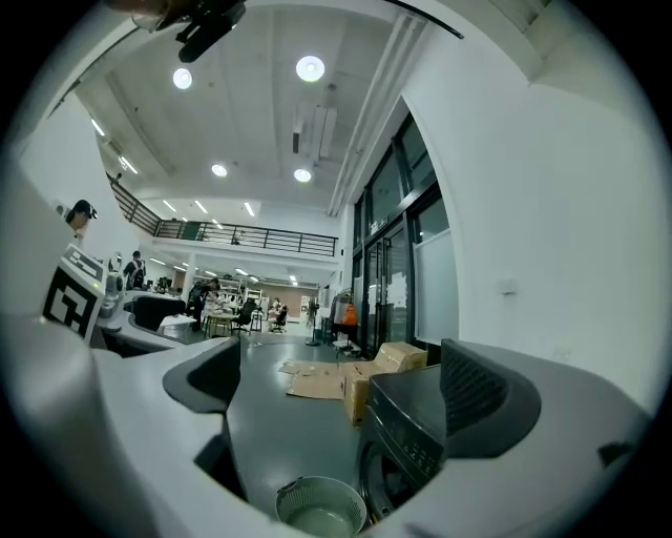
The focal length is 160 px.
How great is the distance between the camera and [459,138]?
0.937 m

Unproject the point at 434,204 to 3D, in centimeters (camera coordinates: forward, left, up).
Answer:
(177.3, -125.0, 78.6)

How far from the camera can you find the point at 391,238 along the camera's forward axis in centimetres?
269.9

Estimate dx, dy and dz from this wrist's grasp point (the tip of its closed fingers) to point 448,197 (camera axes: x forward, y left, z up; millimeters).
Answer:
(1018, -963, 639)

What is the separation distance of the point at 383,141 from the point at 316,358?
471.9cm

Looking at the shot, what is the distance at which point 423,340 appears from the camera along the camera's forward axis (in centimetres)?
164.3

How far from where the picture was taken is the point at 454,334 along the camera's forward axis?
4.156ft

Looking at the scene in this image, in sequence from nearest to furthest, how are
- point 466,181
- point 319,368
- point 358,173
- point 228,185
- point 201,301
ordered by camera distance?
1. point 466,181
2. point 319,368
3. point 201,301
4. point 358,173
5. point 228,185

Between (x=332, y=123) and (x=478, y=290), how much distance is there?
4212mm

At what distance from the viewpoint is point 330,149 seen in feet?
12.613

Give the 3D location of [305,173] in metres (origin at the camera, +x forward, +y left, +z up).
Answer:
(4.241, 0.930, 2.701)

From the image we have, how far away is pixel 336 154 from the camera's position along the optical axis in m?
3.997

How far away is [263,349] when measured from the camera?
9.728 feet

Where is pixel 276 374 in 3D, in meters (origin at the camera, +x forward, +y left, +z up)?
(1.949, 0.866, -1.574)

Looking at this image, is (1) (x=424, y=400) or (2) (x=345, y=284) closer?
(1) (x=424, y=400)

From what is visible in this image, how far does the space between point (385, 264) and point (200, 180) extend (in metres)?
6.669

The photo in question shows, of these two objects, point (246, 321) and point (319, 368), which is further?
point (246, 321)

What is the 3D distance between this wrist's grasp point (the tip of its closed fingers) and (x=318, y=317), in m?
4.919

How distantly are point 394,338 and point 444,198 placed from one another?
2018 millimetres

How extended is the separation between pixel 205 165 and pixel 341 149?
14.641ft

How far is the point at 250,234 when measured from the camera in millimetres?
5035

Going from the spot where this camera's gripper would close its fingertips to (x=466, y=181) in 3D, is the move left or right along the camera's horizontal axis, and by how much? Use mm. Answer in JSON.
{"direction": "right", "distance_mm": 1018}

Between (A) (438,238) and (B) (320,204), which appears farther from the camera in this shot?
(B) (320,204)

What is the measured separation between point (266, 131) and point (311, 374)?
17.762ft

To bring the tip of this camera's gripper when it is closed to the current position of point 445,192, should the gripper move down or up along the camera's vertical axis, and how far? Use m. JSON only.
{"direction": "up", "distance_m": 0.692}

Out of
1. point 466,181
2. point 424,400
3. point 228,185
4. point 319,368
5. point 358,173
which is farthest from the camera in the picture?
point 228,185

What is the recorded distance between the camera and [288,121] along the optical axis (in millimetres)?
2973
